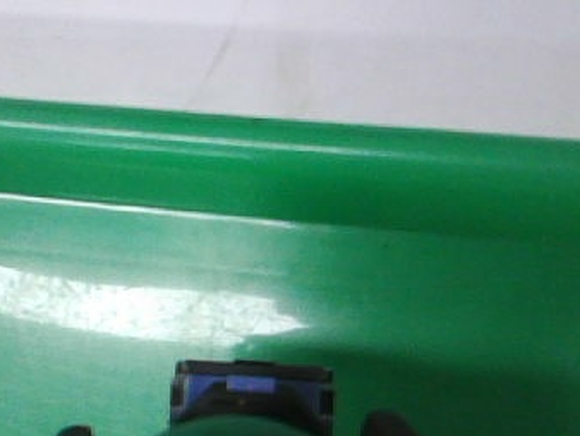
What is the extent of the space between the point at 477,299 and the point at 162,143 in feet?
0.274

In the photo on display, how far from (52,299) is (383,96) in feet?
0.320

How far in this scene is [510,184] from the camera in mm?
182

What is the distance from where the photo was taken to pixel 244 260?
21.0 cm

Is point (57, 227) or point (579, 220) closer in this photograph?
point (579, 220)

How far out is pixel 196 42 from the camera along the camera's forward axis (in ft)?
0.701

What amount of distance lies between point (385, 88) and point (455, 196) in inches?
1.41

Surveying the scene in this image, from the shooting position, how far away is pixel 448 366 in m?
0.205

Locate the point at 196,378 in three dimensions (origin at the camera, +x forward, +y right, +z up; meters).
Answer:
(0.121, -0.013, -0.023)

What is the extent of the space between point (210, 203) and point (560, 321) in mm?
87

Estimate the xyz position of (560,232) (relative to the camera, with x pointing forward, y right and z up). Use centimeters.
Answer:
(19.9, 6.1, -0.4)

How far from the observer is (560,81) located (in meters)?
0.205

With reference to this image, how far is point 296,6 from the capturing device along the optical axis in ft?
0.696

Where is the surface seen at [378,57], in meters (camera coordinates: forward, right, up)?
(0.209, 0.021, 0.039)

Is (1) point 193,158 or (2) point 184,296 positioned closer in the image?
(1) point 193,158

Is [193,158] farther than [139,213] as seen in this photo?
No

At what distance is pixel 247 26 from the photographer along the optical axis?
0.213 meters

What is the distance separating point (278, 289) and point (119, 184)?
47 mm

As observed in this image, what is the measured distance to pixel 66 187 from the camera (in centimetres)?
20.8

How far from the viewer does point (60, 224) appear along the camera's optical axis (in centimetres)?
21.4

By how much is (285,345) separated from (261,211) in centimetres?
3.4
